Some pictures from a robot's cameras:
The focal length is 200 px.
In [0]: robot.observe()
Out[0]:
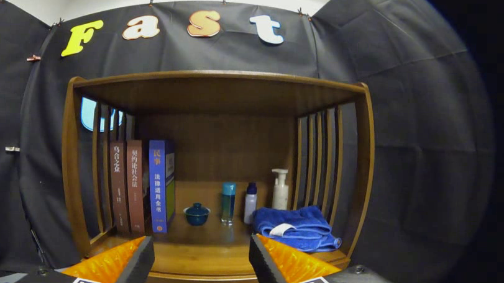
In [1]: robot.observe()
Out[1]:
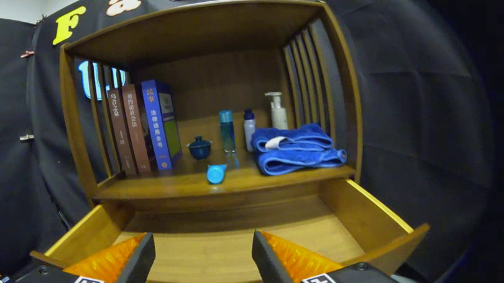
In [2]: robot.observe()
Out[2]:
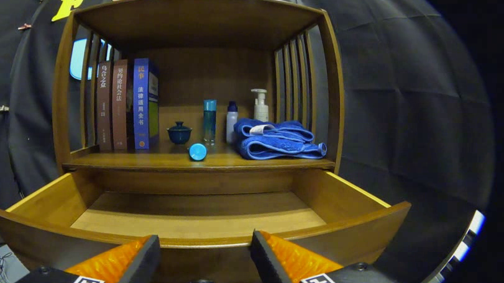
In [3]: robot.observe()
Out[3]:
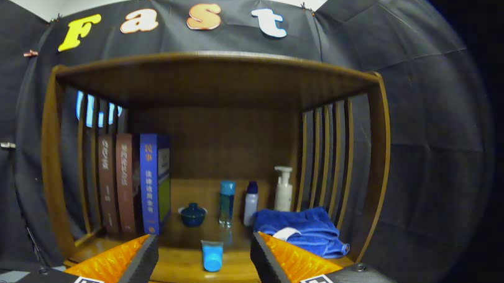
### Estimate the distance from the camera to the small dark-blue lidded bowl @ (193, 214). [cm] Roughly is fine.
I'd say 47cm.

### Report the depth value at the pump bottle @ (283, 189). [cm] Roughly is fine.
53cm, roughly.

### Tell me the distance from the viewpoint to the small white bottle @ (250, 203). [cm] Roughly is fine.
Close to 50cm.

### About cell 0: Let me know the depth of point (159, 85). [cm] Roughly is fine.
Somewhere near 36cm.

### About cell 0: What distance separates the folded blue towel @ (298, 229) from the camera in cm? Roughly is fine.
41cm from the camera.

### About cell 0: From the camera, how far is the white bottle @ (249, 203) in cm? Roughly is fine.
Around 57cm.

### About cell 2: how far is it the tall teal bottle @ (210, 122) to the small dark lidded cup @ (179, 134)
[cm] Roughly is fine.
approx 10cm

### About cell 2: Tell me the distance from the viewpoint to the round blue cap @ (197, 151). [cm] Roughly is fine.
About 38cm from the camera.

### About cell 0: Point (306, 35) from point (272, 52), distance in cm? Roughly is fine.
About 36cm.

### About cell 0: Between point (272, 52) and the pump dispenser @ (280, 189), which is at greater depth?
Point (272, 52) is further.

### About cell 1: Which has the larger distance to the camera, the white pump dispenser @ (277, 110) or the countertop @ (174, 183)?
The white pump dispenser, it's more distant.

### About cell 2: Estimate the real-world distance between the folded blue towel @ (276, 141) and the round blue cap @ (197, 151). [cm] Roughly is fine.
Somewhere around 16cm.

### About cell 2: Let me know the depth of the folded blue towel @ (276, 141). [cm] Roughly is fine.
The camera is 41cm from the folded blue towel @ (276, 141).

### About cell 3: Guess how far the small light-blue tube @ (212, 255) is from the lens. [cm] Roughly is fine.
It's roughly 32cm from the lens.

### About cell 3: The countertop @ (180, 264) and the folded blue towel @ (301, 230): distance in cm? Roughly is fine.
Straight line: 24cm.

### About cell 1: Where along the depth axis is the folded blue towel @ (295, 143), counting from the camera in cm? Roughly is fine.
The camera is 41cm from the folded blue towel @ (295, 143).

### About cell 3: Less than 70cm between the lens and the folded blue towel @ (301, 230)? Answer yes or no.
Yes

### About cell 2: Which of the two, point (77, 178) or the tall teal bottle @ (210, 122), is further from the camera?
The tall teal bottle @ (210, 122) is further.

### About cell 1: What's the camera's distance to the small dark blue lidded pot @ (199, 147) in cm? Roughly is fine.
About 56cm.

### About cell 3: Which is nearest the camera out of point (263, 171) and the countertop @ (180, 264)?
The countertop @ (180, 264).

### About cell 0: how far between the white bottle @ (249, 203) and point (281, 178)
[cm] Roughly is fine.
About 13cm, straight-line.

